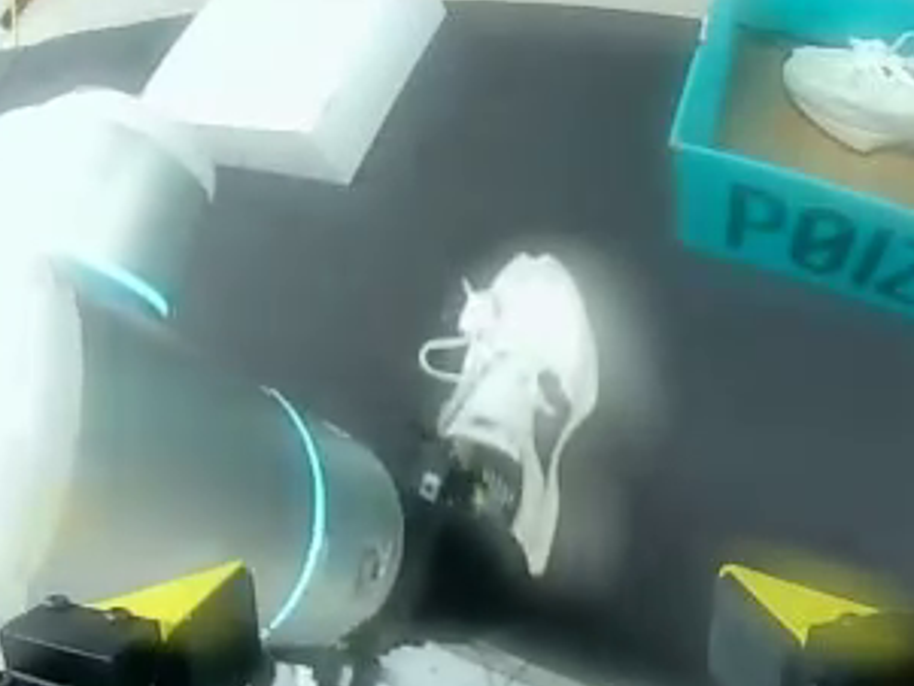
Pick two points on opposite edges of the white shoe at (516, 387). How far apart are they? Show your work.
Real size: about 22.7 cm
Endpoints: (489, 282), (554, 532)
Size in the image = sqrt((554 - 489)^2 + (532 - 282)^2) = 258 px
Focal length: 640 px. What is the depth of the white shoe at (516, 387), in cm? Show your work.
Distance from the camera = focal length * real size / size in the image = 640 * 22.7 / 258 = 56.3 cm
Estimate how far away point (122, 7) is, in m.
2.706
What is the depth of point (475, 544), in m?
0.315
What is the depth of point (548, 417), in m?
0.528
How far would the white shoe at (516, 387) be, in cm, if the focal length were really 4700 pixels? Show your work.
Distance from the camera = focal length * real size / size in the image = 4700 * 22.7 / 258 = 413.5 cm
